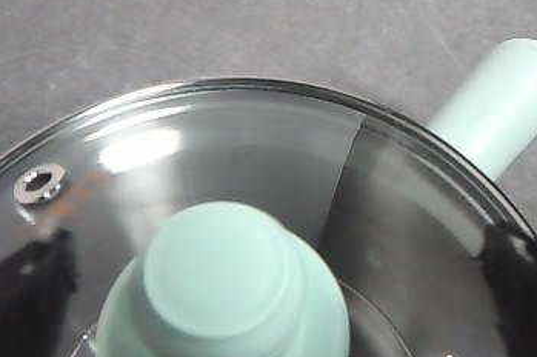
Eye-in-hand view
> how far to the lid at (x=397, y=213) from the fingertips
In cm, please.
7.1 cm.
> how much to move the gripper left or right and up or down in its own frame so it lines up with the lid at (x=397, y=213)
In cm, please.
3.0 cm to the right and 2.8 cm down.
